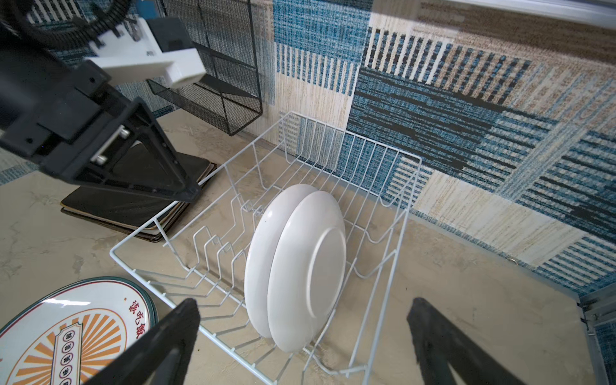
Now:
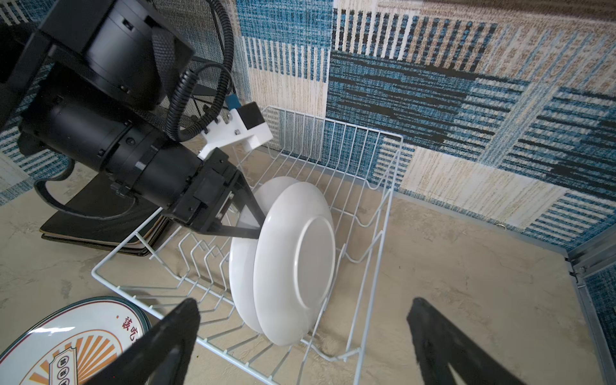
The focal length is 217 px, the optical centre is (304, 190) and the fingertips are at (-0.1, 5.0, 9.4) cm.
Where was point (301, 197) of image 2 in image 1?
[320, 206]
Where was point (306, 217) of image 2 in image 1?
[323, 226]
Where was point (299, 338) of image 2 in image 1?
[301, 347]
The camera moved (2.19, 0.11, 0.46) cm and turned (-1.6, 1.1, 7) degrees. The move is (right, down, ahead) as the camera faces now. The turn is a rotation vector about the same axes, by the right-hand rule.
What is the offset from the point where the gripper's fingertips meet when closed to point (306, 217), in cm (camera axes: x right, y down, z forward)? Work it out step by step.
Same point in image 1: (323, 226)
Lens distortion: small
Corrected for the turn = (323, 226) rotated by (1.6, -1.1, -7) degrees = (323, 217)
Disparity in x = 323 - 306 = 17 px
Pixels from centre = 323 - 304 = 19 px
Depth = (focal length * move right - pixels from centre * move ahead) / disparity = (217 * 2.19 - 19 * 0.46) / 17 = (475.23 - 8.74) / 17 = 466.49 / 17 = 27.4 cm
Right of the camera ≈ 0.2 cm
Down from the camera ≈ 3.2 cm
From the fingertips = (right, down, depth) - fingertips = (0.2, 3.2, 27.4) - (-0.1, 5.0, 9.4) = (0.3, -1.8, 18.0) cm
Is that point where the fingertips would close? no
